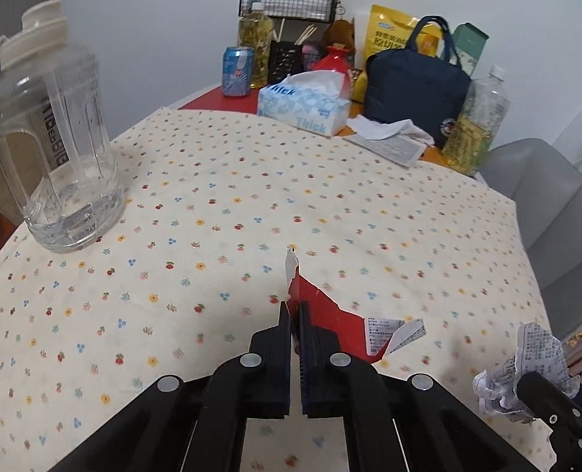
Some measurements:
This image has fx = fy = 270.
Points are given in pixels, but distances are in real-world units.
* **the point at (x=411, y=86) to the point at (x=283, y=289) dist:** 470 mm
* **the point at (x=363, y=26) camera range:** 554 mm
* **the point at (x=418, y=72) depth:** 400 mm
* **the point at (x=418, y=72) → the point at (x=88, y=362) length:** 628 mm
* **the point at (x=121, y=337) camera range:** 149 mm
